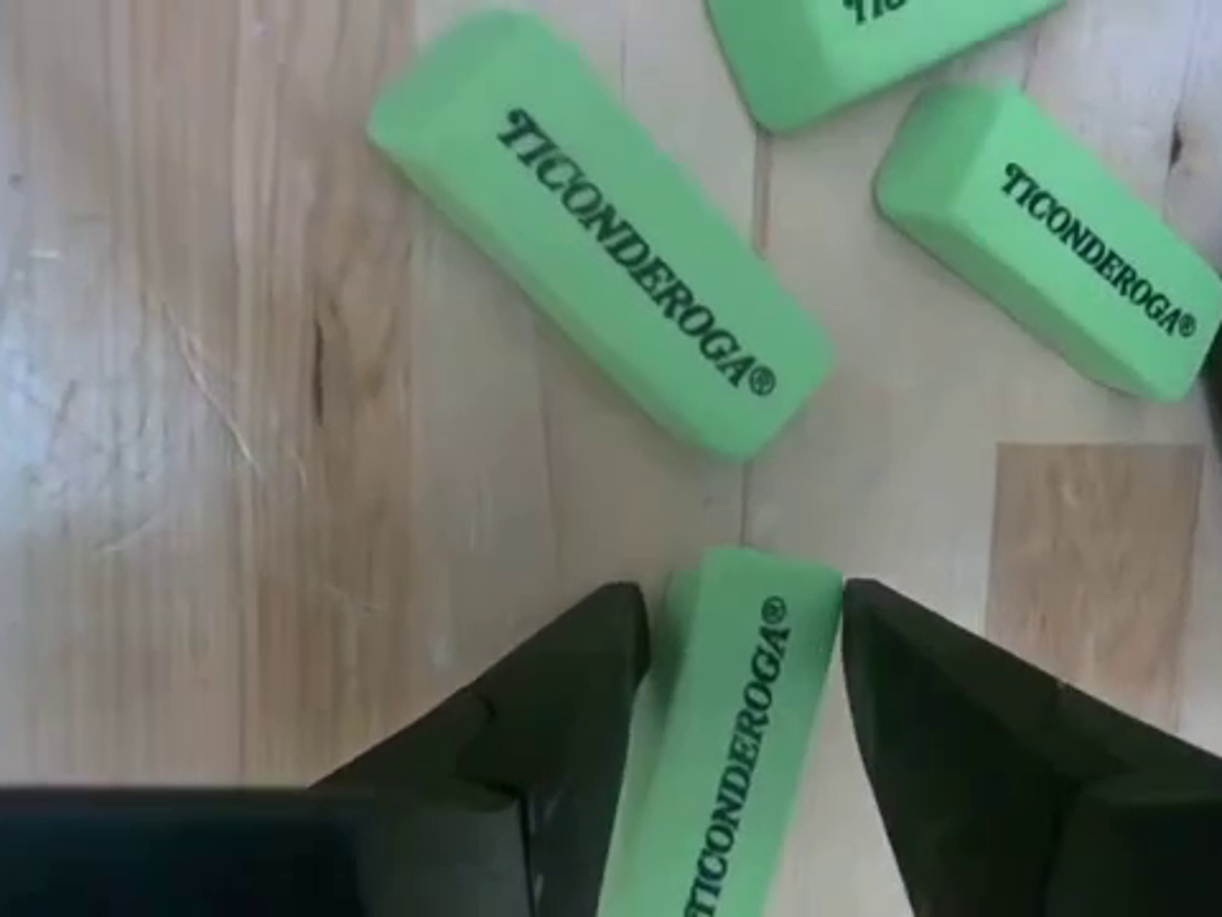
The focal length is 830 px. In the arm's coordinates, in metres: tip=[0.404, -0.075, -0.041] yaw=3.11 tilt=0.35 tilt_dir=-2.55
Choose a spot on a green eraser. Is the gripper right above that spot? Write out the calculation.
Green eraser: at (502, 128)
Spot straight below the gripper: (741, 610)
Offset right in the image ~ -0.031 m
Offset up in the image ~ 0.057 m
Image right, in the arm's axes = (cos(yaw), sin(yaw)) = (cos(3.11), sin(3.11)) = (-1.000, 0.032)
Image up, in the arm's axes = (-sin(yaw), cos(yaw)) = (-0.032, -1.000)
Move = offset right * image right + offset up * image up = -0.031 * (-1.000, 0.032) + 0.057 * (-0.032, -1.000) = (0.029, -0.058) m
Goal = tip + move = (0.404, -0.075) + (0.029, -0.058) = (0.433, -0.133) m
Distance to move = sqrt(0.029**2 + (-0.058)**2) = 0.065 m
Lined up (within 0.02 m)? 0.065 >= 0.02, so no
